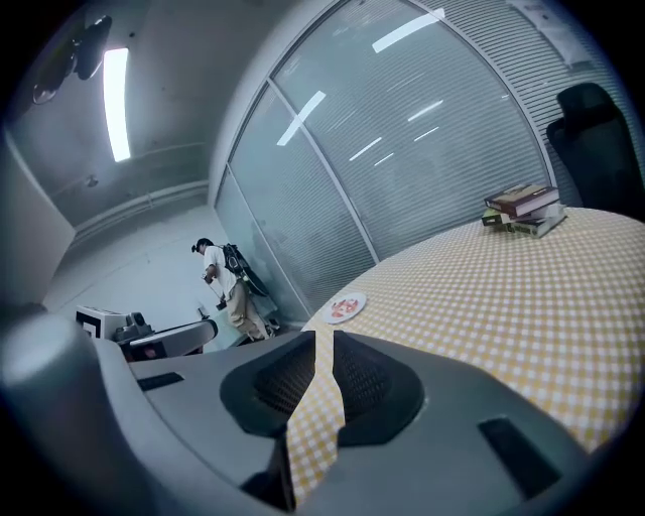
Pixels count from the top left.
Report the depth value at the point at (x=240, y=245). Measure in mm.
2154 mm.

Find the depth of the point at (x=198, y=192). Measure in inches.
80.8 in.

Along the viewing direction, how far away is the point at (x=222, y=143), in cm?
144.4 cm.

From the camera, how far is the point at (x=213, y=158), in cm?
168.5 cm.

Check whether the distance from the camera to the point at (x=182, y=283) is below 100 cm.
No.

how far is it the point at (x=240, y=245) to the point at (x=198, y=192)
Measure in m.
1.265 m.

